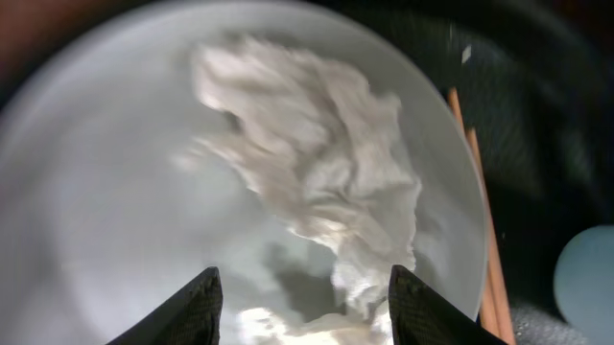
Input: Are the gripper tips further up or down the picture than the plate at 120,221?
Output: down
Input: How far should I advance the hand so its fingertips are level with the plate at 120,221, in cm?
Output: 3.1 centimetres
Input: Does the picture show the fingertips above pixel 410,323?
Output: yes
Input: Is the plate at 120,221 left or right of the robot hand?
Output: left
